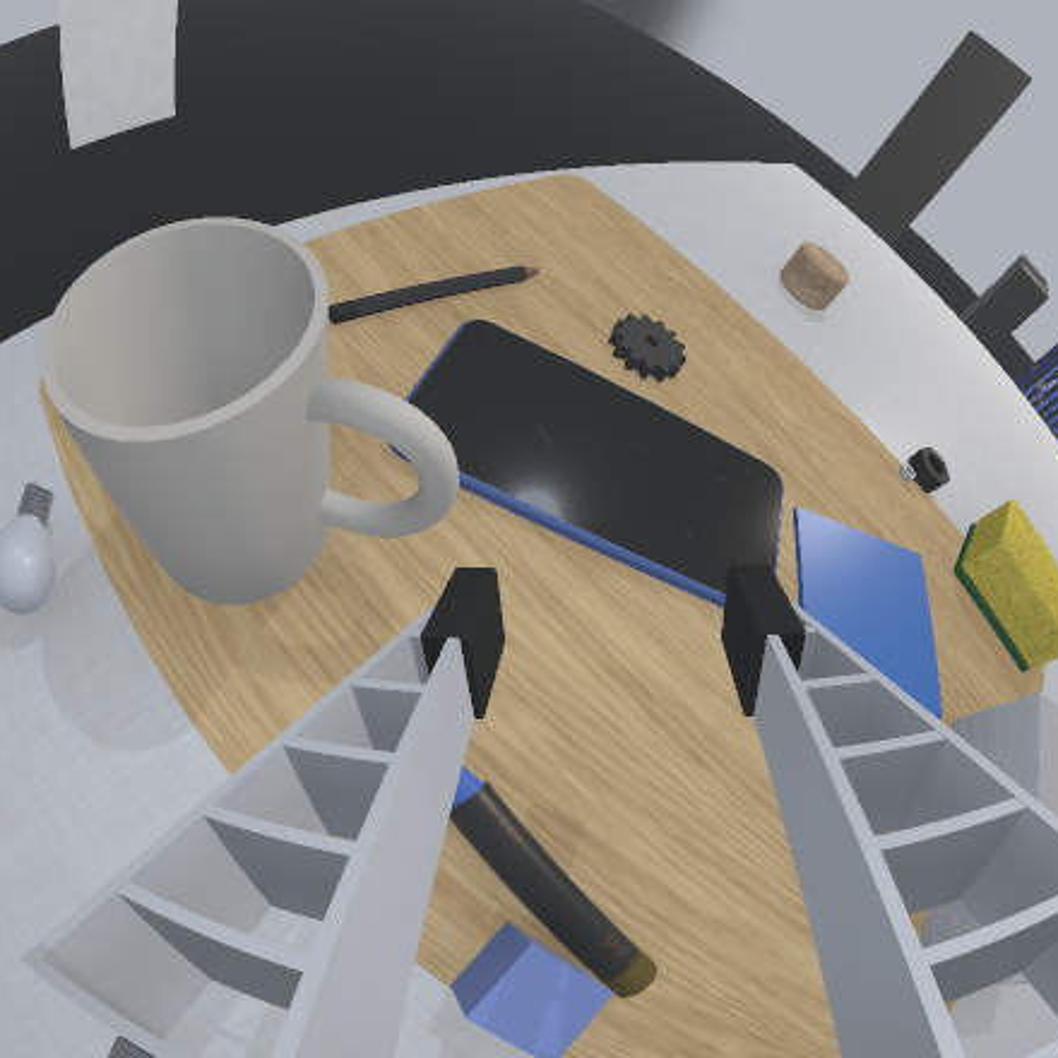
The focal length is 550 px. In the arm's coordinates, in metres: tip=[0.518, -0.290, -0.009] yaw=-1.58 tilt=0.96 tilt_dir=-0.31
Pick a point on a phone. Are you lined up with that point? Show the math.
Phone: pixel (599, 462)
Where the gripper would land if it went straight down: (533, 670)
Offset right in the image ≈ 0.019 m
Offset up in the image ≈ 0.080 m
Image right, in the arm's axes = (cos(yaw), sin(yaw)) = (cos(-1.58), sin(-1.58)) = (-0.009, -1.000)
Image up, in the arm's axes = (-sin(yaw), cos(yaw)) = (1.000, -0.009)
Move = offset right × image right + offset up × image up = 0.019 × (-0.009, -1.000) + 0.080 × (1.000, -0.009) = (0.080, -0.020) m
Goal = tip + move = (0.518, -0.290) + (0.080, -0.020) = (0.598, -0.310) m
Distance to move = √(0.080² + (-0.020)²) = 0.082 m
Lined up (within 0.02 m)? 0.082 ≥ 0.02, so no
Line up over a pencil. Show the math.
Pencil: pixel (426, 292)
Where the gripper would land if it went straight down: (533, 670)
Offset right in the image ≈ -0.062 m
Offset up in the image ≈ 0.150 m
Image right, in the arm's axes = (cos(yaw), sin(yaw)) = (cos(-1.58), sin(-1.58)) = (-0.009, -1.000)
Image up, in the arm's axes = (-sin(yaw), cos(yaw)) = (1.000, -0.009)
Move = offset right × image right + offset up × image up = -0.062 × (-0.009, -1.000) + 0.150 × (1.000, -0.009) = (0.151, 0.061) m
Goal = tip + move = (0.518, -0.290) + (0.151, 0.061) = (0.669, -0.229) m
Distance to move = √(0.151² + 0.061²) = 0.163 m
Lined up before moving (within 0.02 m)? 0.163 ≥ 0.02, so no
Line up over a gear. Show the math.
Gear: pixel (648, 347)
Where the gripper would land if it went straight down: (533, 670)
Offset right in the image ≈ 0.044 m
Offset up in the image ≈ 0.153 m
Image right, in the arm's axes = (cos(yaw), sin(yaw)) = (cos(-1.58), sin(-1.58)) = (-0.009, -1.000)
Image up, in the arm's axes = (-sin(yaw), cos(yaw)) = (1.000, -0.009)
Move = offset right × image right + offset up × image up = 0.044 × (-0.009, -1.000) + 0.153 × (1.000, -0.009) = (0.153, -0.045) m
Goal = tip + move = (0.518, -0.290) + (0.153, -0.045) = (0.671, -0.335) m
Distance to move = √(0.153² + (-0.045)²) = 0.159 m
Lined up before moving (within 0.02 m)? 0.159 ≥ 0.02, so no
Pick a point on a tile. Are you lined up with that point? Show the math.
Tile: pixel (869, 602)
Where the gripper would land if it went straight down: (533, 670)
Offset right in the image ≈ 0.158 m
Offset up in the image ≈ 0.039 m
Image right, in the arm's axes = (cos(yaw), sin(yaw)) = (cos(-1.58), sin(-1.58)) = (-0.009, -1.000)
Image up, in the arm's axes = (-sin(yaw), cos(yaw)) = (1.000, -0.009)
Move = offset right × image right + offset up × image up = 0.158 × (-0.009, -1.000) + 0.039 × (1.000, -0.009) = (0.038, -0.158) m
Goal = tip + move = (0.518, -0.290) + (0.038, -0.158) = (0.556, -0.448) m
Distance to move = √(0.038² + (-0.158)²) = 0.163 m
Lined up (within 0.02 m)? 0.163 ≥ 0.02, so no
